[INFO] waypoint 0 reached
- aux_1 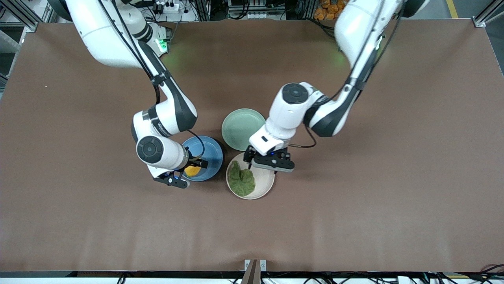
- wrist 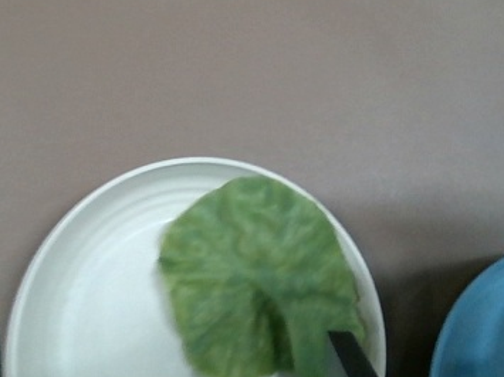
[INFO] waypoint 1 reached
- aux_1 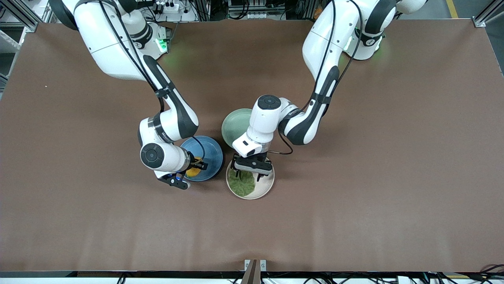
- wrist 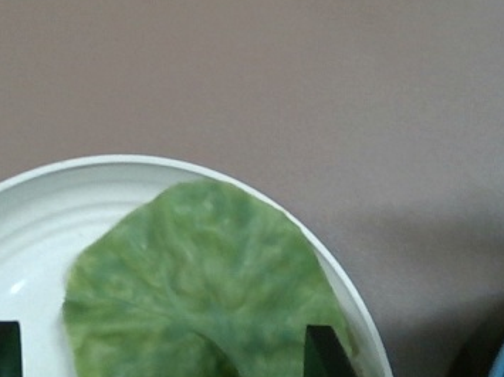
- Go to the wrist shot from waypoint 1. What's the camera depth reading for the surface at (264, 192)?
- 10.0 inches
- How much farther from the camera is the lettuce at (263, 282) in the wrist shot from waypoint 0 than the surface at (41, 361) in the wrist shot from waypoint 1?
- 4.3 inches
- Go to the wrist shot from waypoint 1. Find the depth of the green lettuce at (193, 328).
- 8.4 inches
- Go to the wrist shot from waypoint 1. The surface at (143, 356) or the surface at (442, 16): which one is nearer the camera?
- the surface at (143, 356)
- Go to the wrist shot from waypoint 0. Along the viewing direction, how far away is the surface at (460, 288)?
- 14.4 inches
